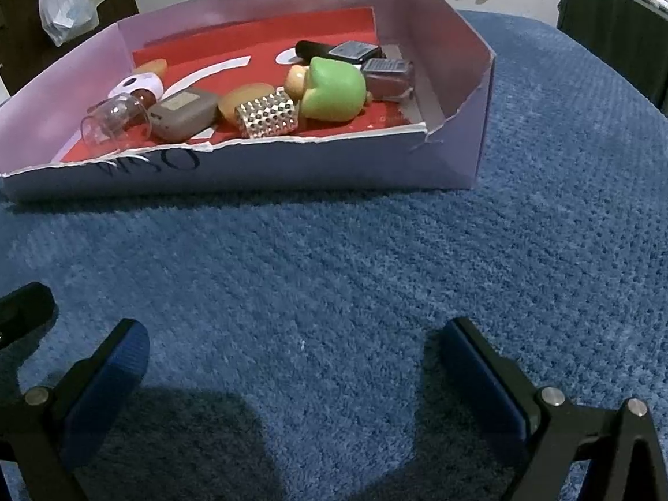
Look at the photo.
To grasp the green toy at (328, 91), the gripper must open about 5.0 cm.
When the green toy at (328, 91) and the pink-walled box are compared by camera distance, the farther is the pink-walled box.
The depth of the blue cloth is 9.9 cm.
